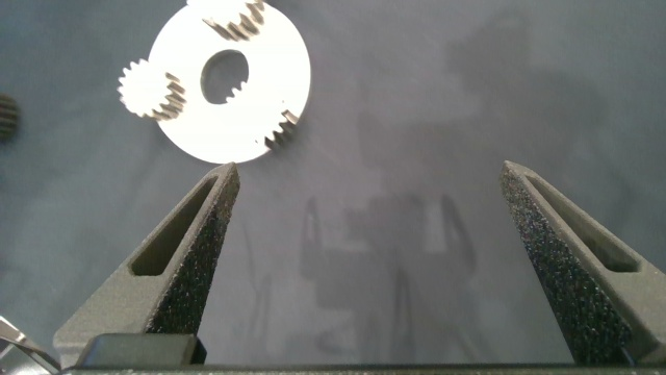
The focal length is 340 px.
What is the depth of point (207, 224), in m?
0.098
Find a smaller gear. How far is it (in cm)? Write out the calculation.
Pixel: (151, 90)
Edges: (139, 116), (162, 71)
Size in pixels = sqrt((162 - 139)**2 + (116 - 71)**2) = 51 px
Actual size ~ 3.8 cm
Distance = focal length * actual size / size in pixels = 340 * 3.8 / 51 = 25.3 cm
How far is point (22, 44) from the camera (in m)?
0.320
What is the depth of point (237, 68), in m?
0.284
